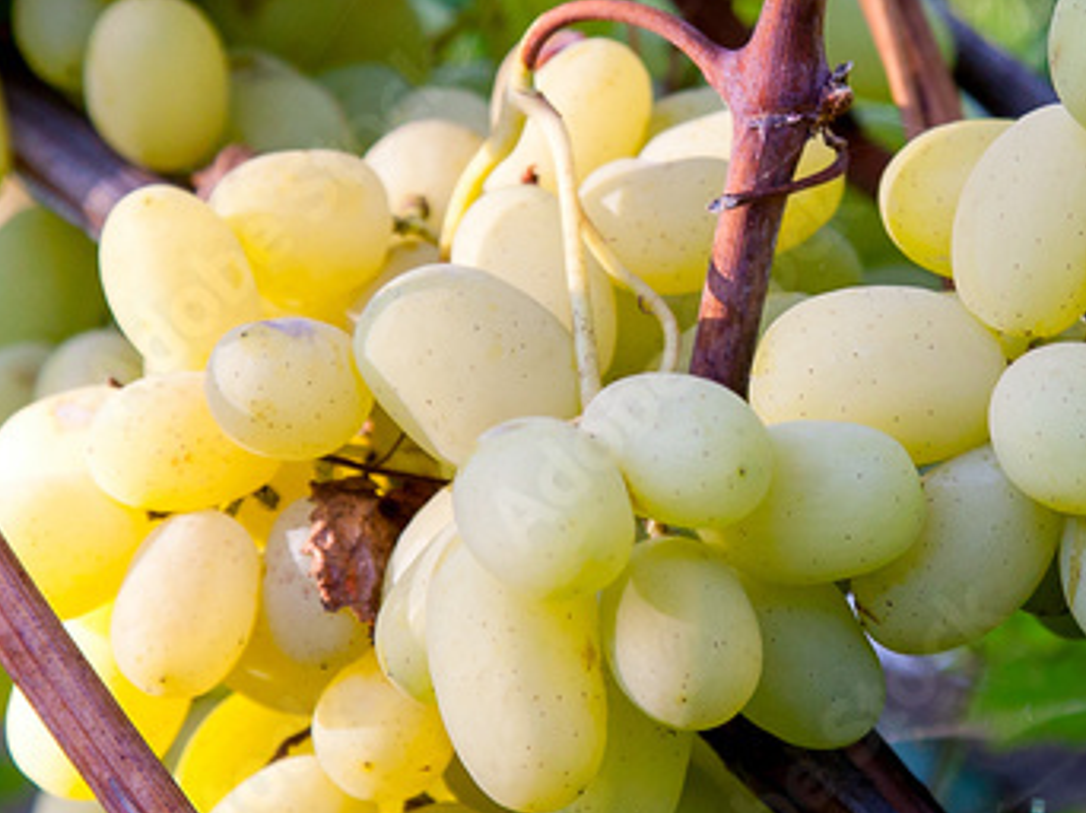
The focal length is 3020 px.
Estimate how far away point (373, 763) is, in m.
0.301
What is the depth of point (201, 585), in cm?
29.8
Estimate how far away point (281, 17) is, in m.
0.398
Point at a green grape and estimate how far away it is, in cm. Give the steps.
Pixel: (516, 684)
Endpoints: (455, 544), (566, 801)
Size in pixels = sqrt((566 - 455)^2 + (801 - 544)^2) = 280 px
True size: about 2.5 cm
Distance from the camera = focal length * true size / size in pixels = 3020 * 2.5 / 280 = 27.0 cm
